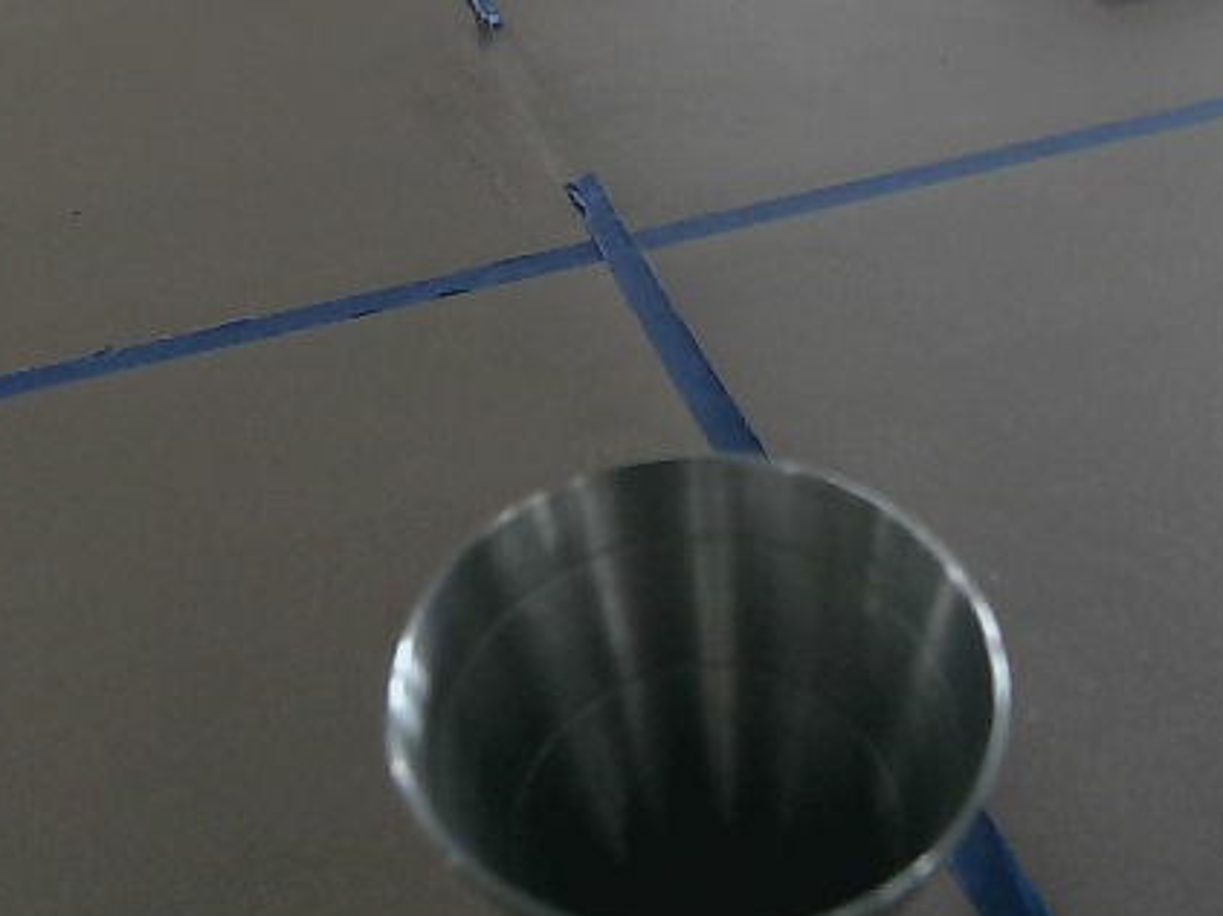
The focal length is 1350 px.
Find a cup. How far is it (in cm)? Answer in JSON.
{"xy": [696, 720], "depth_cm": 19.6}
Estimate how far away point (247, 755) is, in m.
0.240
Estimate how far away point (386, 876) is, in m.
0.219
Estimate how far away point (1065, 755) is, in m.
0.229
